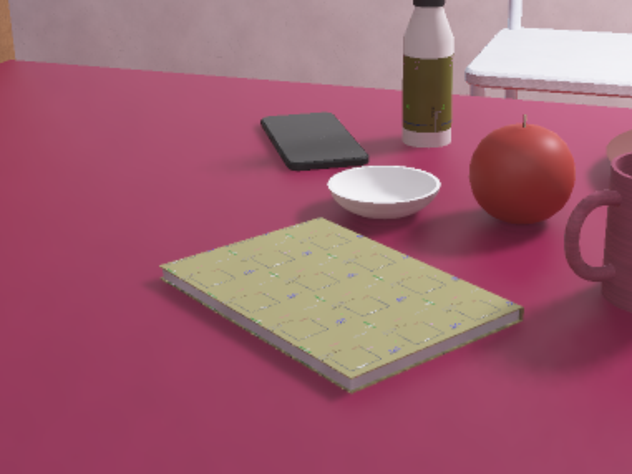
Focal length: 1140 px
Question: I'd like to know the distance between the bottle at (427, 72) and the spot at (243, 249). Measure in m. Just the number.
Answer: 0.319

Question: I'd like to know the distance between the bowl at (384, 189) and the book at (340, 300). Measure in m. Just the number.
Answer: 0.229

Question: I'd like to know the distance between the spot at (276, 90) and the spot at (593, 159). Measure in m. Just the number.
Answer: 0.404

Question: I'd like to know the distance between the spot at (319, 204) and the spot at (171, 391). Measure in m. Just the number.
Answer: 0.319

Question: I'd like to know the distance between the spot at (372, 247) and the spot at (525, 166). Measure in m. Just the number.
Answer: 0.133

